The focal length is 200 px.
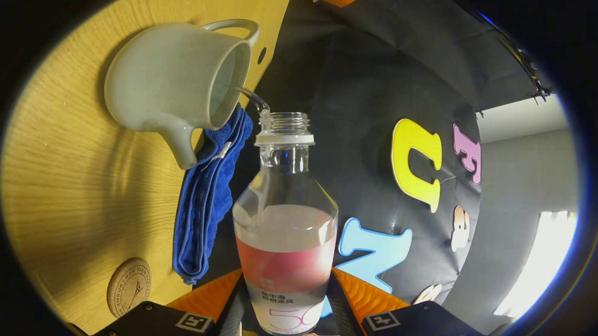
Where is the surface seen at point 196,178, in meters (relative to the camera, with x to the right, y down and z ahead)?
(-0.146, 0.015, 0.253)

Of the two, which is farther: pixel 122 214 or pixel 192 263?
pixel 192 263

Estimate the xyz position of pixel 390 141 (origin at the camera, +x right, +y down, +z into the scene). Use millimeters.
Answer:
(316, -108, 618)

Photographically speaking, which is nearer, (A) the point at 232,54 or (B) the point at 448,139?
(A) the point at 232,54

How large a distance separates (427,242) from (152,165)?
2.942 ft

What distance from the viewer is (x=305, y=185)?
10.2 cm

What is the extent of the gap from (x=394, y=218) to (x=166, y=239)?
628mm

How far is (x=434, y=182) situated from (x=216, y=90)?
0.84 m

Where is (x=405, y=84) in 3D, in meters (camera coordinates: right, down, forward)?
(0.482, -0.435, 0.710)

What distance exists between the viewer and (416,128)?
67.9cm

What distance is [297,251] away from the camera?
8.7 cm

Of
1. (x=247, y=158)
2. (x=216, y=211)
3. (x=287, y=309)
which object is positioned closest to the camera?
(x=287, y=309)

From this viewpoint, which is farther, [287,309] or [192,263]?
[192,263]

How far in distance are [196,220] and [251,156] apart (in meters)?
0.28

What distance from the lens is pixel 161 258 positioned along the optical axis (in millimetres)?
177

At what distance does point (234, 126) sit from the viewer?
0.30 metres

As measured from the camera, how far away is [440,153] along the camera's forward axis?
0.71 meters

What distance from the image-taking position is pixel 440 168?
69.9cm

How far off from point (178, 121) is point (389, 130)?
0.67m

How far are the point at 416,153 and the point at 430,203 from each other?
232 mm

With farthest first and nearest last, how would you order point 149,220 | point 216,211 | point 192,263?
point 216,211 > point 192,263 > point 149,220

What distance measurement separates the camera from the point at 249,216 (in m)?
0.09

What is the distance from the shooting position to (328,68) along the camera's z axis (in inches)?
24.38
